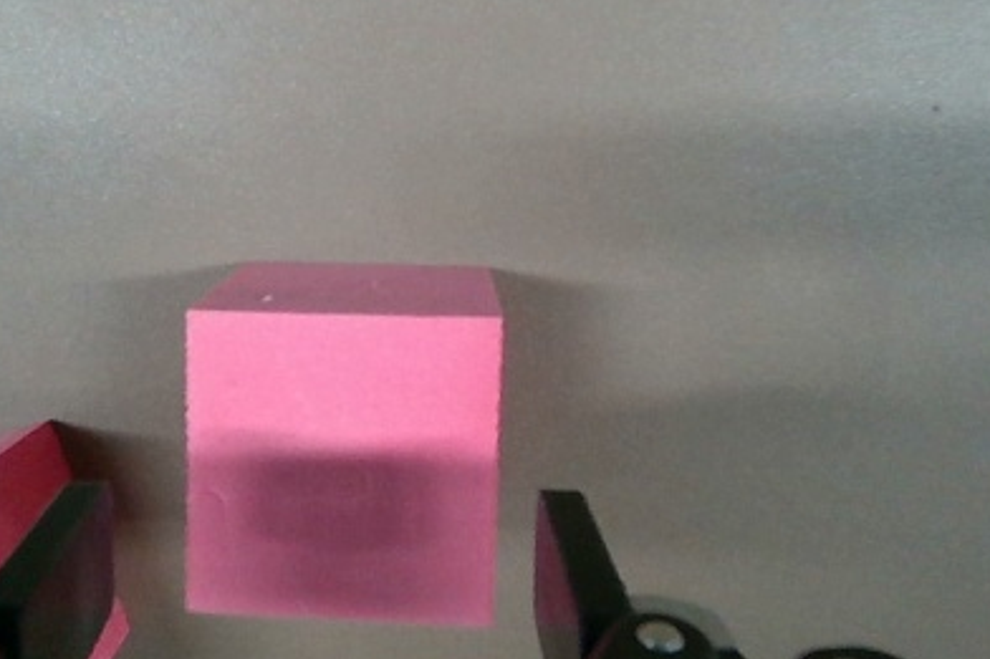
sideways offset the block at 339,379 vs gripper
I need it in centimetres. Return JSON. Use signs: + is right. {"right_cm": 0.2}
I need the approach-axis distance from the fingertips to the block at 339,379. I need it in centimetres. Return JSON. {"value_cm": 2.3}
